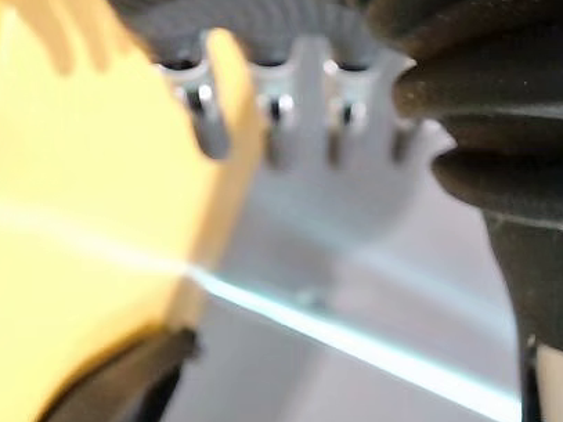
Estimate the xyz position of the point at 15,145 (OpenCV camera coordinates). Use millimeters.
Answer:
(-92, -22, 151)

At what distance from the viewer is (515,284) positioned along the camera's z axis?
3.18 inches

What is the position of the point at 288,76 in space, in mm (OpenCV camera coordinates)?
(2, -38, 125)

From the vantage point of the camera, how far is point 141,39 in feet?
0.340

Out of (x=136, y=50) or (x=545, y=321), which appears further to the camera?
(x=136, y=50)

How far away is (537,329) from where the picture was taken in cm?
8.0

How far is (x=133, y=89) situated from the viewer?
0.686 ft

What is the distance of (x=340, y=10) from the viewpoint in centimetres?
9.3

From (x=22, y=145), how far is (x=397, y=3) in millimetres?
140

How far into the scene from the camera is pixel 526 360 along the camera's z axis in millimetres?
88

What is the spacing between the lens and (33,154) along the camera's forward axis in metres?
0.161

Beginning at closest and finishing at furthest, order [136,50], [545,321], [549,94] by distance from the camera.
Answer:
[549,94], [545,321], [136,50]

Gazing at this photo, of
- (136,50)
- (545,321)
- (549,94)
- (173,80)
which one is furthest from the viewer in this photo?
(136,50)

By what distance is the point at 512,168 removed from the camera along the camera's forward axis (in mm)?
66

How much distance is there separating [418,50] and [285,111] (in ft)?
0.221

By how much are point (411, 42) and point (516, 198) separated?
3.1 cm

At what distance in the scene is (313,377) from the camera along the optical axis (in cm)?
66.5

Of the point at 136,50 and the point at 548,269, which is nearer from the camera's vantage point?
the point at 548,269

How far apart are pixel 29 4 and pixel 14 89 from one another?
0.085ft

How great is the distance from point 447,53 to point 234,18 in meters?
0.050

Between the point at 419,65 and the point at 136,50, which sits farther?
the point at 136,50

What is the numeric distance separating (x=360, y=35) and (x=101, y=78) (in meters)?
0.122

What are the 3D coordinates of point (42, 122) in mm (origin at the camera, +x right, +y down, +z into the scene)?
(-87, -32, 159)
